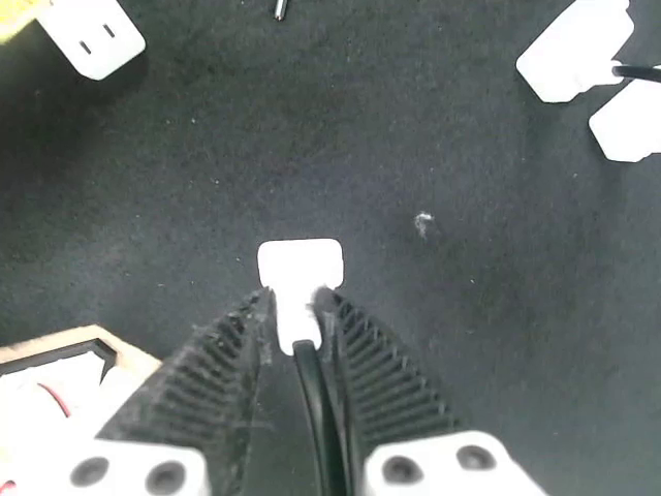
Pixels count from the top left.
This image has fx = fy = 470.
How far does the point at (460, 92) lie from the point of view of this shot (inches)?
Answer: Around 9.4 in.
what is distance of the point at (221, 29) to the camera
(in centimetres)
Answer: Around 21.4 cm.
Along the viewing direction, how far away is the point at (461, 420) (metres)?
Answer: Around 0.084 m.
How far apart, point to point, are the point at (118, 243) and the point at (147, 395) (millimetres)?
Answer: Around 160 mm.
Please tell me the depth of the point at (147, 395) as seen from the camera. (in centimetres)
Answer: Around 8.9 cm.
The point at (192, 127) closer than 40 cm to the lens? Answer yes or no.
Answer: Yes.
